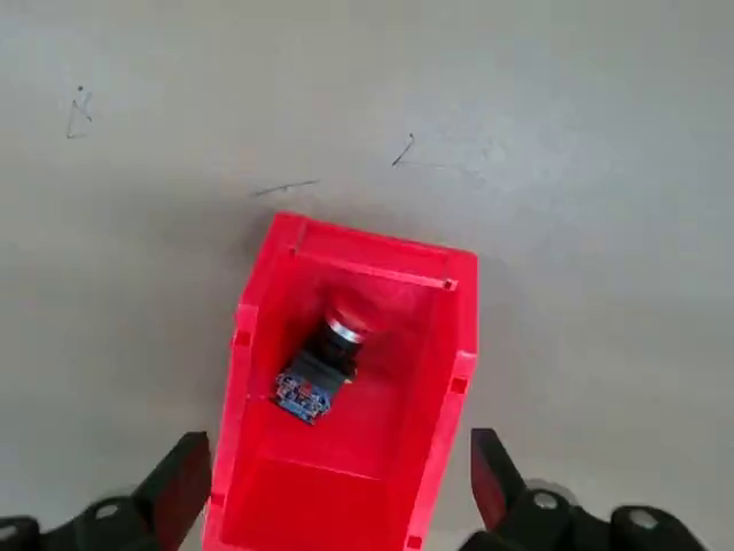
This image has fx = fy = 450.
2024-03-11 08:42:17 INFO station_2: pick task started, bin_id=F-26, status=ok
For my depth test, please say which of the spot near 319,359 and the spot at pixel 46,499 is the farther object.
the spot at pixel 46,499

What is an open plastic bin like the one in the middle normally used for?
It is normally used for storing and sorting small parts or items.

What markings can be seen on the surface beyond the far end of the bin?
There are a few thin, dark scribbled lines that look like pen marks.

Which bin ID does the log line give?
F-26

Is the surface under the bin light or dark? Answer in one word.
Light

